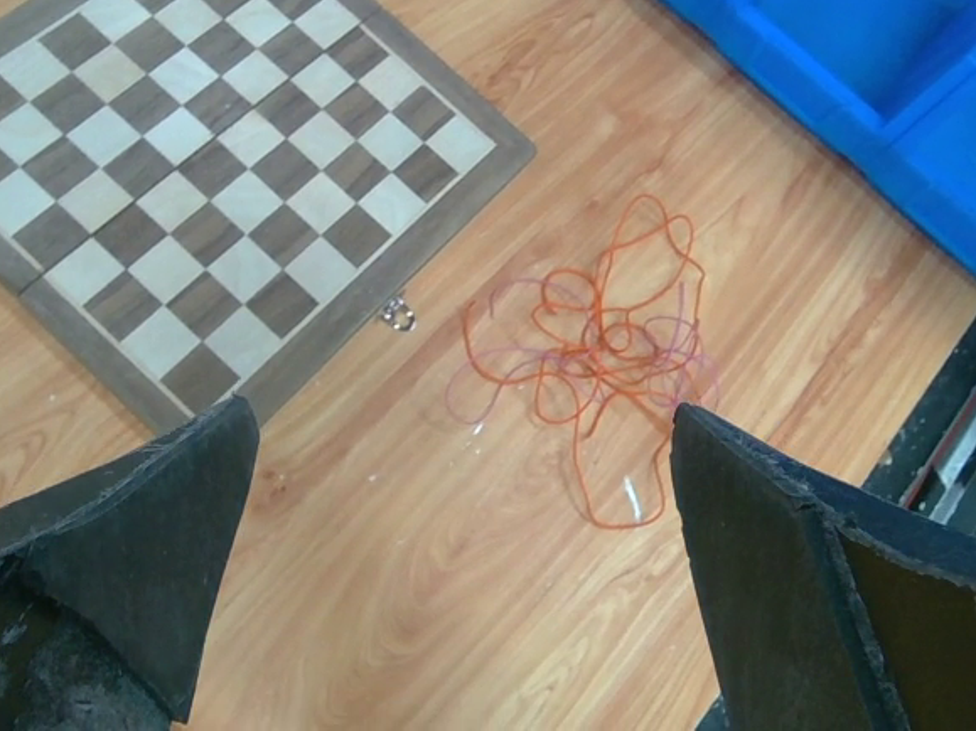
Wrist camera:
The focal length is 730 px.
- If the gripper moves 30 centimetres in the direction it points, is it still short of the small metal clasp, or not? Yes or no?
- no
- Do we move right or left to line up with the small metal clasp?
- left
